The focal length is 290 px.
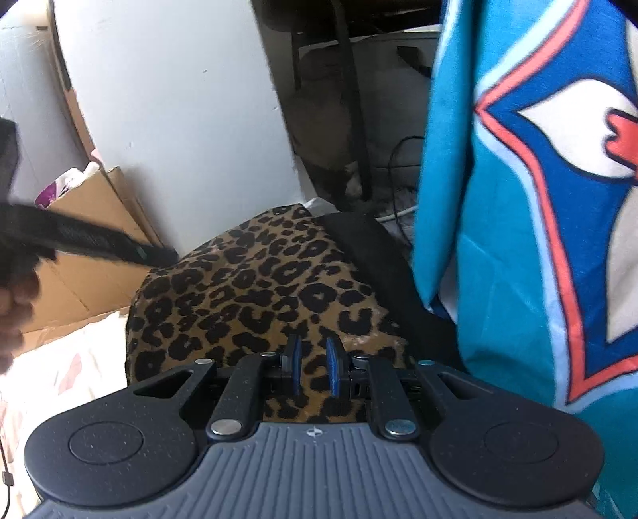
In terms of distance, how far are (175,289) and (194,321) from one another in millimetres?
57

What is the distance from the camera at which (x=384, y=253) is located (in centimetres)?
29.2

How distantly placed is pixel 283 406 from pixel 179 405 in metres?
0.13

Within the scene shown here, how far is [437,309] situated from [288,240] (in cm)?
16.0

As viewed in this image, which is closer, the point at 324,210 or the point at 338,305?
the point at 338,305

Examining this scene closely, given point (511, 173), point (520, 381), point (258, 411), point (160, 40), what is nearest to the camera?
point (258, 411)

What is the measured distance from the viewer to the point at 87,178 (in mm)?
273

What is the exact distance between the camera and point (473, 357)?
18.5 centimetres

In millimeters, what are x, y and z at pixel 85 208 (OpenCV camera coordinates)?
(-292, -81, 291)

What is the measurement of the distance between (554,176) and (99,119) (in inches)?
16.58

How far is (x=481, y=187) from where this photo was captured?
0.15 metres

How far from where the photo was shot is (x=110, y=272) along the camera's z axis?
352 millimetres

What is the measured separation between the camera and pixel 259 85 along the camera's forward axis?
0.934ft

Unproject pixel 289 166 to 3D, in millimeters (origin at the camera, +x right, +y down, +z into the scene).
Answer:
(-32, -129, 349)

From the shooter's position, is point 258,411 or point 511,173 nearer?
point 258,411

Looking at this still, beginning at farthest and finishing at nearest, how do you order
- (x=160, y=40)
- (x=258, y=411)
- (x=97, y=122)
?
(x=97, y=122) > (x=160, y=40) > (x=258, y=411)

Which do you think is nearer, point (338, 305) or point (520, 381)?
point (520, 381)

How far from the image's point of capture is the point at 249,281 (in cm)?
26.2

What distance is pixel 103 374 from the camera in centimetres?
28.7

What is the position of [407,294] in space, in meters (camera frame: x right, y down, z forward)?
(0.079, 0.019, 0.248)

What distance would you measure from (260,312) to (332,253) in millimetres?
90

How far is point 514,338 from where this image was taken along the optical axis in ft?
0.44

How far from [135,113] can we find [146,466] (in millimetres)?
361
